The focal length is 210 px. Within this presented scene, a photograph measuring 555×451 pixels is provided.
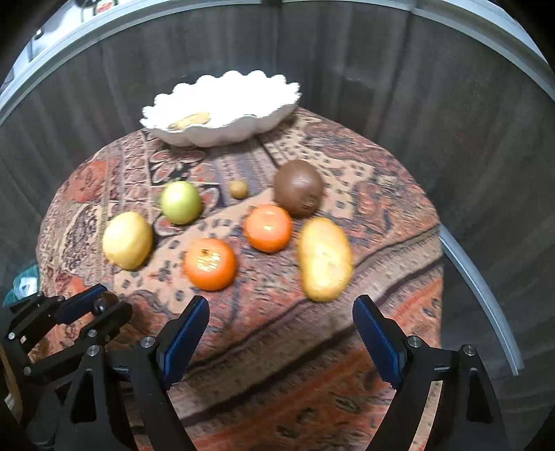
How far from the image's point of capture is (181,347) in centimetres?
7.4

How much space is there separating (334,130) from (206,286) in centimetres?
33.1

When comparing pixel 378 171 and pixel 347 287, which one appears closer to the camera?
pixel 347 287

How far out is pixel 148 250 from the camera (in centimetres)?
19.5

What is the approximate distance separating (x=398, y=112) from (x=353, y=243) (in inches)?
9.93

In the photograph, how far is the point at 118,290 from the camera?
7.01 inches

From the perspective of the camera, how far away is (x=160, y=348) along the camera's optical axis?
0.216 feet

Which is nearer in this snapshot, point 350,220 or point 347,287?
point 347,287

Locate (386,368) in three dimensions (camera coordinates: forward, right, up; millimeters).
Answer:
(66, 42, -52)

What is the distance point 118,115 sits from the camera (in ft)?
1.154

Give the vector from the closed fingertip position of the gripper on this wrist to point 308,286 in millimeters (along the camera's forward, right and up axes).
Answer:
(44, 22, -3)

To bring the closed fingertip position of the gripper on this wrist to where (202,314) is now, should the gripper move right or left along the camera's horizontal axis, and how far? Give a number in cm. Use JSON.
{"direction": "left", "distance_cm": 4.2}

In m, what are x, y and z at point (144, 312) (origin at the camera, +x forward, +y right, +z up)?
(0.171, -0.133, -0.072)

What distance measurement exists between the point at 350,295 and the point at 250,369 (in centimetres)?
11.0

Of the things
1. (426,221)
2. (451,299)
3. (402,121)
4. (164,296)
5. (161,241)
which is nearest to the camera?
(164,296)

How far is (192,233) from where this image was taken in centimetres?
22.3

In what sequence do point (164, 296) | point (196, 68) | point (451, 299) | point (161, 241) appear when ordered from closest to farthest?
1. point (164, 296)
2. point (161, 241)
3. point (451, 299)
4. point (196, 68)

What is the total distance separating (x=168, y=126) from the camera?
29.7 cm

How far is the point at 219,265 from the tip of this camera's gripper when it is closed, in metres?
0.067

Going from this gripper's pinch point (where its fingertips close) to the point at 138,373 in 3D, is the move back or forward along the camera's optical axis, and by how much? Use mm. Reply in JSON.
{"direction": "back", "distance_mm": 78}

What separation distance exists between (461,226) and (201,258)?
38.1 centimetres

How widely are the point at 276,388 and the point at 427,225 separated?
25.8 cm

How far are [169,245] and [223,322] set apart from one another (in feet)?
0.345

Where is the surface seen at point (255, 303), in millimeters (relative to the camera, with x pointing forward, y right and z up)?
(184, -22, -57)

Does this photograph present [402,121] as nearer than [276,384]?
No

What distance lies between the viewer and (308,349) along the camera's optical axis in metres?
0.158

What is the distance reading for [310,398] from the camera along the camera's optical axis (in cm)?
13.1
